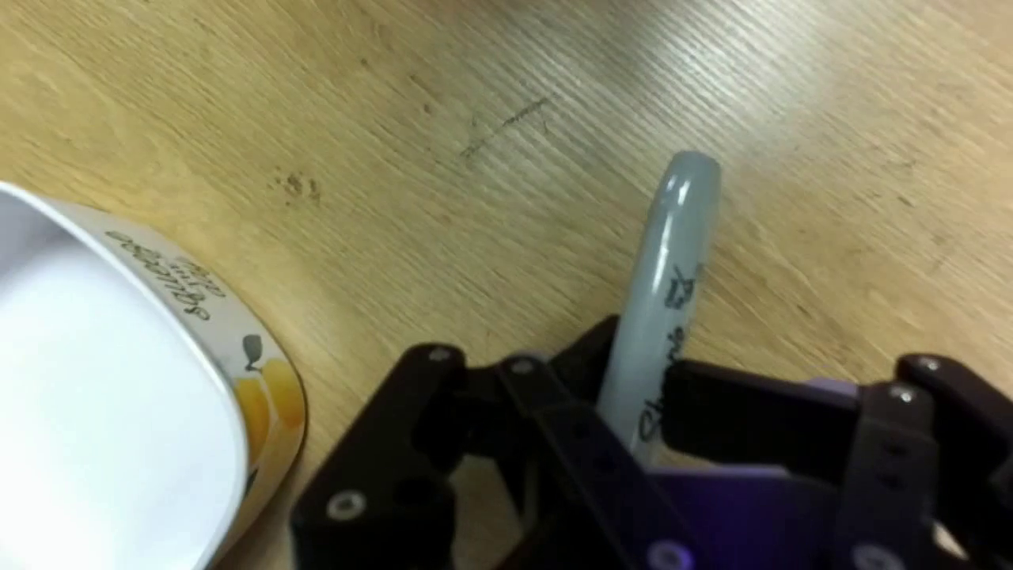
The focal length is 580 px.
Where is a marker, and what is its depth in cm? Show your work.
Location: (664, 294)
Edge pixels: (626, 297), (691, 314)
Size in the image = sqrt((691 - 626)^2 + (314 - 297)^2) = 67 px
Real size ≈ 1.6 cm
Depth = focal length * real size / size in the image = 580 * 1.6 / 67 = 13.9 cm
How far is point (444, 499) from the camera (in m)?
0.09
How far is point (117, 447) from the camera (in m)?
0.26
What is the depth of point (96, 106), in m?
0.26
